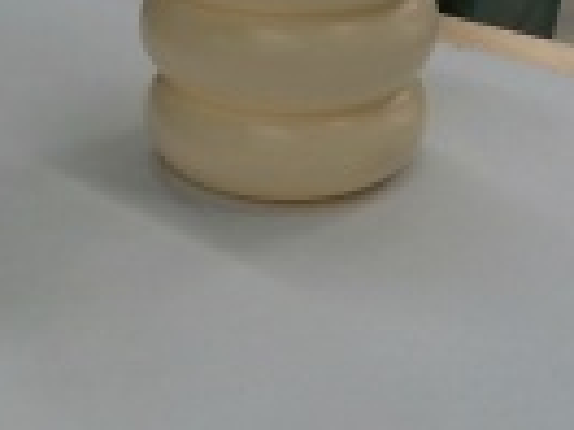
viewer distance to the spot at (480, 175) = 36 cm
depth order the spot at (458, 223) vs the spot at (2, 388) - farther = the spot at (458, 223)
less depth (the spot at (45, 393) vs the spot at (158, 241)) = the spot at (45, 393)
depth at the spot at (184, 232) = 31 cm
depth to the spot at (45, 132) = 38 cm
